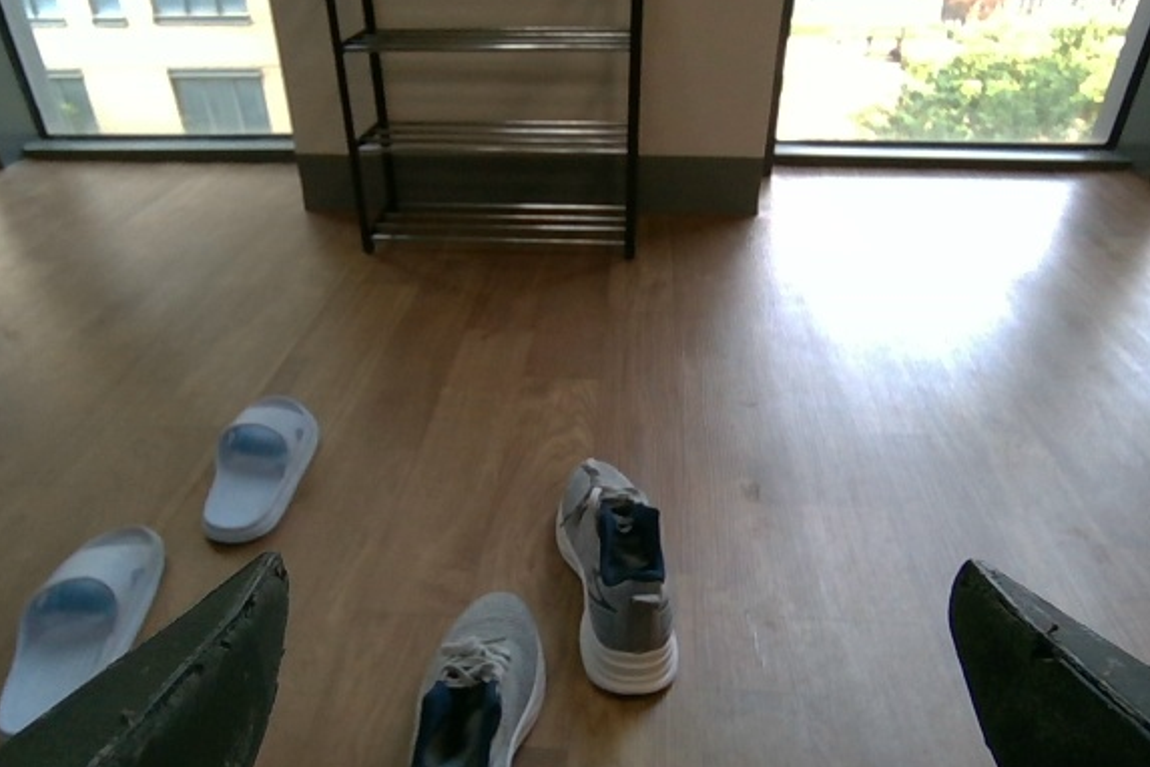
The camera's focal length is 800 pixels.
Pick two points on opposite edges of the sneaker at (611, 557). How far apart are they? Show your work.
Actual size: about 22.2 cm
Edges: (598, 463), (631, 693)
Apparent size = sqrt((631 - 598)^2 + (693 - 463)^2) = 232 px
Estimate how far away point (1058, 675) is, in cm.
8.1
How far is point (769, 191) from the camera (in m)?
1.744
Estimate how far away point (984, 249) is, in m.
1.474
